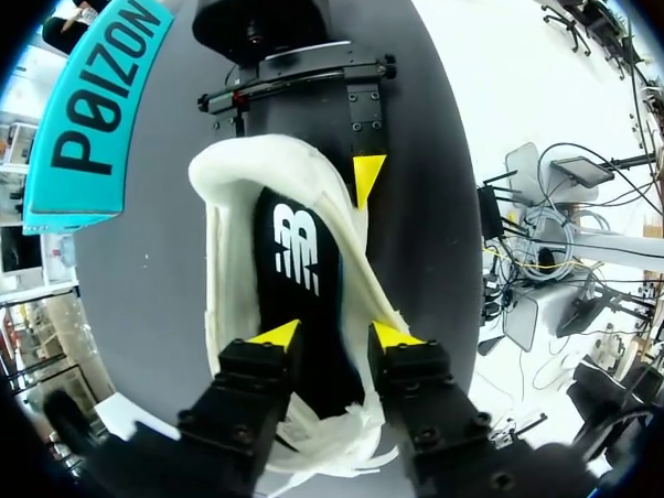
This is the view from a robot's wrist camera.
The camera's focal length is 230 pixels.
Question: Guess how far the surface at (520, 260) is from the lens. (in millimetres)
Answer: Around 706 millimetres

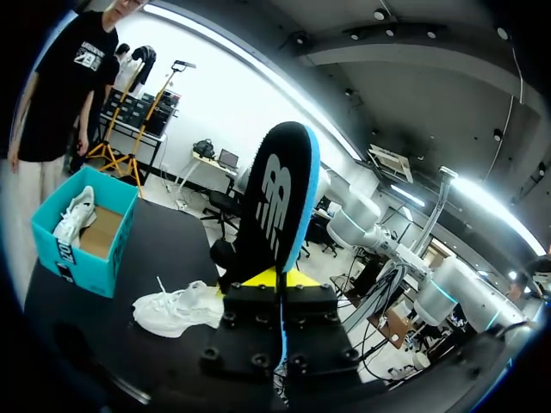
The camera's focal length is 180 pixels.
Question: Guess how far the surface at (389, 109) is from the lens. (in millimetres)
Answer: Around 3056 millimetres

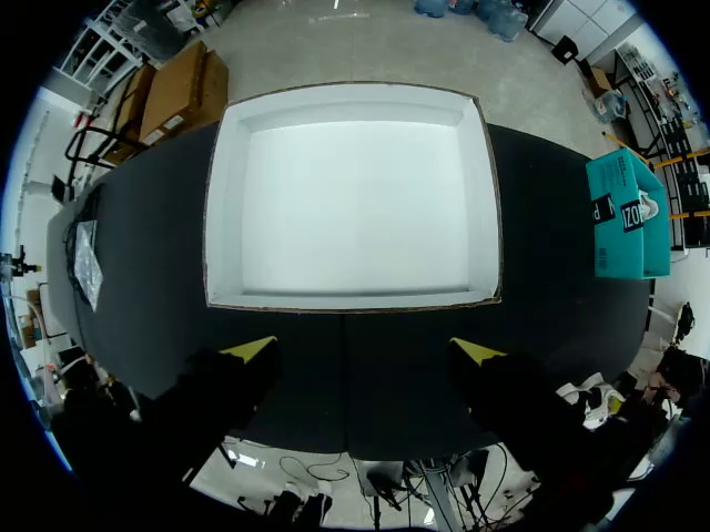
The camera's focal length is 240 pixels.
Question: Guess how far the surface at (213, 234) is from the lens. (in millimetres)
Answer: Around 273 millimetres

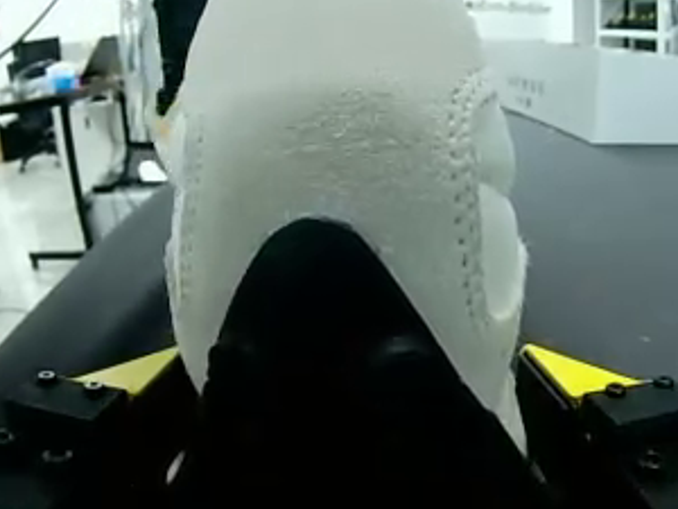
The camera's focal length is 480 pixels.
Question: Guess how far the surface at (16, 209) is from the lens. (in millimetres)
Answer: Around 2684 millimetres

